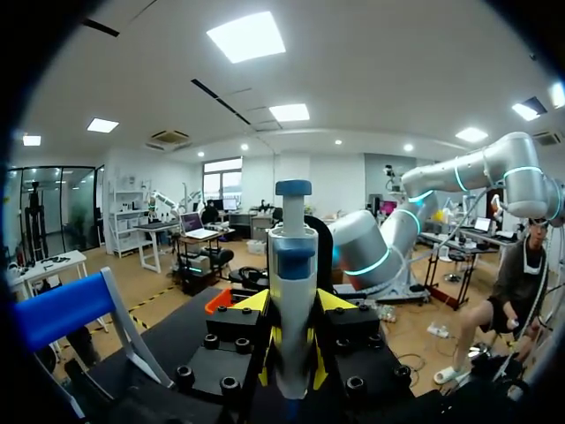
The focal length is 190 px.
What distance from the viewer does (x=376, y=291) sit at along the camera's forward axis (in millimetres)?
303

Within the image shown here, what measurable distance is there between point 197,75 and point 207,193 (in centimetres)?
468.1

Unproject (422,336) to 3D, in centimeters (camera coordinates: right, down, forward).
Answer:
(116.3, 103.3, 112.2)

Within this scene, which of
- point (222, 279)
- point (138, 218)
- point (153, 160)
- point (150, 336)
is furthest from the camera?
point (153, 160)

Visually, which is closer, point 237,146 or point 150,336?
point 150,336

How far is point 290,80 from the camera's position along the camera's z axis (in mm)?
1860

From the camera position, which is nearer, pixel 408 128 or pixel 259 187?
pixel 408 128

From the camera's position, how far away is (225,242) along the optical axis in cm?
466.8

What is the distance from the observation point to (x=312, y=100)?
2.38 metres

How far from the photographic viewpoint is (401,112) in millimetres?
2313

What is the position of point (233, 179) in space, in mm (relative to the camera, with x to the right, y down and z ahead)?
(-1831, -1296, 5593)

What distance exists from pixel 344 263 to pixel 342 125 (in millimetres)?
3688

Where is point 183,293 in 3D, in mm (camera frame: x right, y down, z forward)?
(-1364, 912, 1941)

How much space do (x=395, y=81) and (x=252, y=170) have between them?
4.65 m

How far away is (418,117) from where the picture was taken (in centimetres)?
231.8

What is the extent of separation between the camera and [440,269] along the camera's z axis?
253.3cm

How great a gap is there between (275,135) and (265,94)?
155.8 centimetres

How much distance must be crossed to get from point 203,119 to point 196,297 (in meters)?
3.20

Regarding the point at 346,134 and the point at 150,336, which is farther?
the point at 346,134

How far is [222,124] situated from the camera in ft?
10.04

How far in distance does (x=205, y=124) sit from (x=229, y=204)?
305.8 cm

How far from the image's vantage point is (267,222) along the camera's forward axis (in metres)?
4.03

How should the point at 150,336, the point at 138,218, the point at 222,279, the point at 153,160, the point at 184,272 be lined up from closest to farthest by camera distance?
the point at 150,336, the point at 184,272, the point at 222,279, the point at 138,218, the point at 153,160
